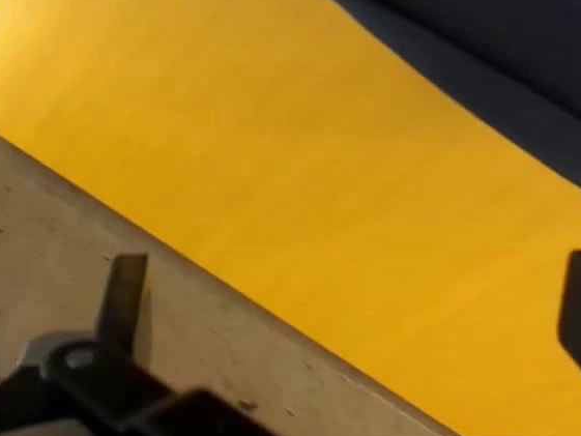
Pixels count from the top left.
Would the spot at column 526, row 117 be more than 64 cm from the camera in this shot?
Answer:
No
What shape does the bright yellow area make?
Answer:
A wide diagonal band
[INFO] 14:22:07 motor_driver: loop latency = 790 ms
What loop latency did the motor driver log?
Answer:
790 ms
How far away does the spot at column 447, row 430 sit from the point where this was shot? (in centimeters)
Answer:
46
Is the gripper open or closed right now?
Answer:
The gripper is open, with its fingers far apart.
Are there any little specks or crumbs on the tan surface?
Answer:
Yes, a few small specks are scattered on it.
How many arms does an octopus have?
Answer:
An octopus has eight arms.
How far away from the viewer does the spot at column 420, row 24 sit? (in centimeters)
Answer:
29
